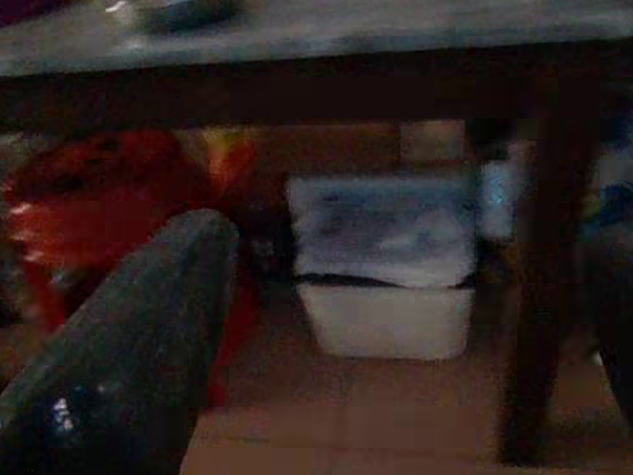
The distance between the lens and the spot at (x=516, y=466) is 83.8 cm.
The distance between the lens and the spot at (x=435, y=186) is 99.7 cm.
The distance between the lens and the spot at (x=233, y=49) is 45.7 cm.
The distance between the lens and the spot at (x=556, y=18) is 39.6 cm.
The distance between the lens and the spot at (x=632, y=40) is 39.1 cm.
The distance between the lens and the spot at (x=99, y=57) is 49.0 cm.
